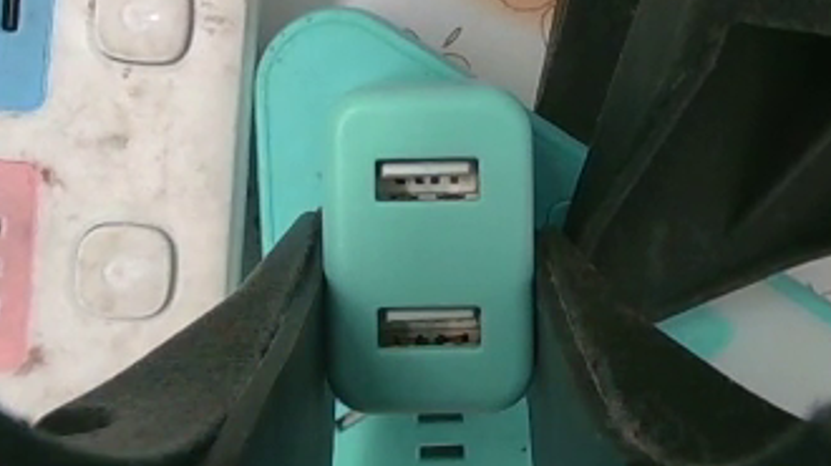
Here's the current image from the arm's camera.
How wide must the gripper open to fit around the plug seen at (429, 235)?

2.5 centimetres

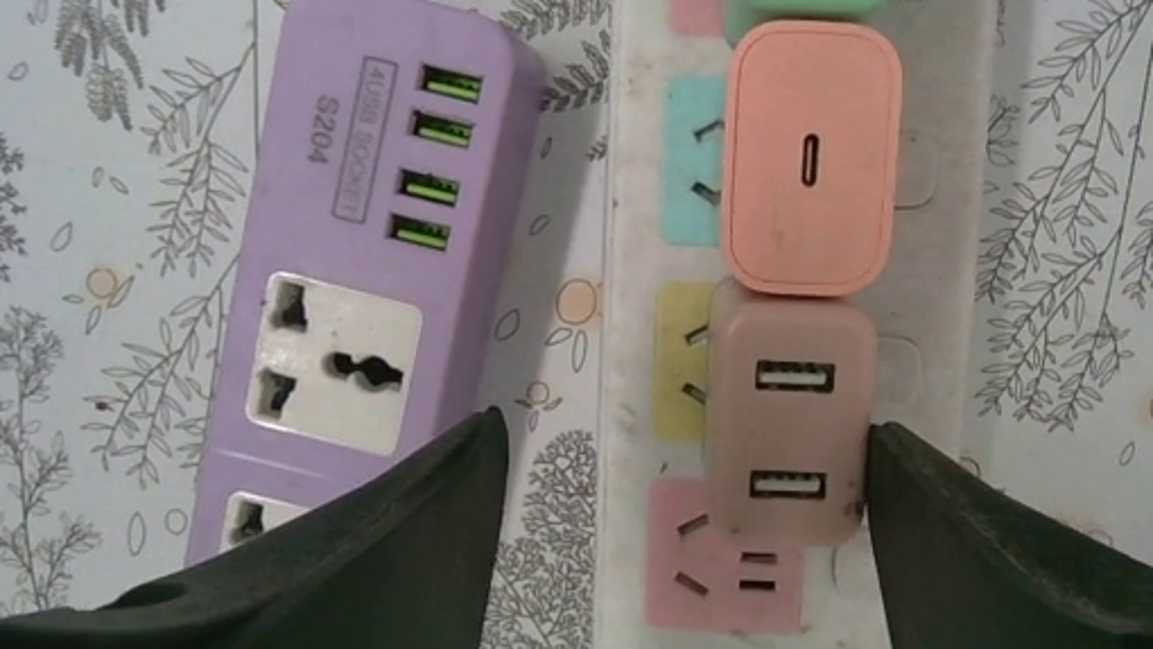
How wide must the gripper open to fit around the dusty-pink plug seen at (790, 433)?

2.6 centimetres

